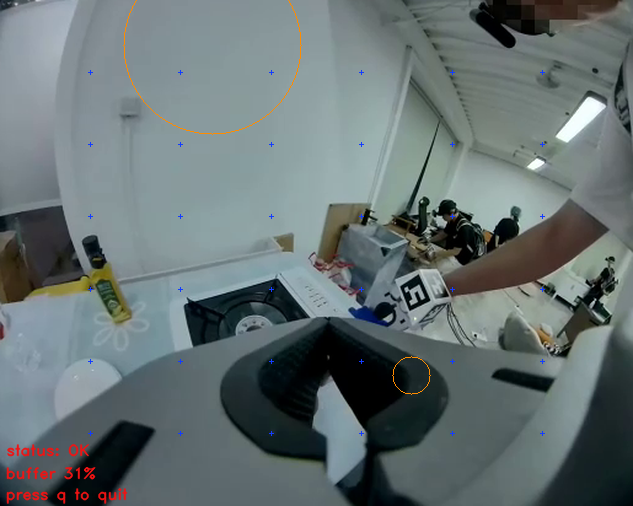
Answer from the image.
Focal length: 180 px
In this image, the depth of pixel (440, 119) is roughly 2387 mm.
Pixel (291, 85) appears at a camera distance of 813 mm.
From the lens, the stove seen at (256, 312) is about 356 mm away.
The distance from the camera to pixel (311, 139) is 1096 mm.
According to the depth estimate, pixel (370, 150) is 1505 mm from the camera.
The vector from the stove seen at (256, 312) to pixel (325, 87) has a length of 1335 mm.
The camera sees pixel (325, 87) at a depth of 928 mm.
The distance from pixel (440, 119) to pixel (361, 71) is 2546 mm.
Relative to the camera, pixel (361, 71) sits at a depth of 991 mm.
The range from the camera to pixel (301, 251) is 1606 mm.
